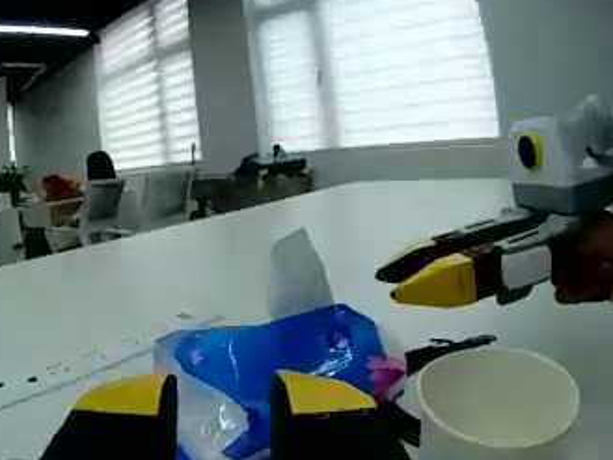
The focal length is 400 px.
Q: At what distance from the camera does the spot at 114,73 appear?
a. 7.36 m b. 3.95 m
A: b
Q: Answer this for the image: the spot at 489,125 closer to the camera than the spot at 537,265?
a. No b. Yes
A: a
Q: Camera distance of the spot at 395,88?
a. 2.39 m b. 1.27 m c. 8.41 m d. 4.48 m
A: a
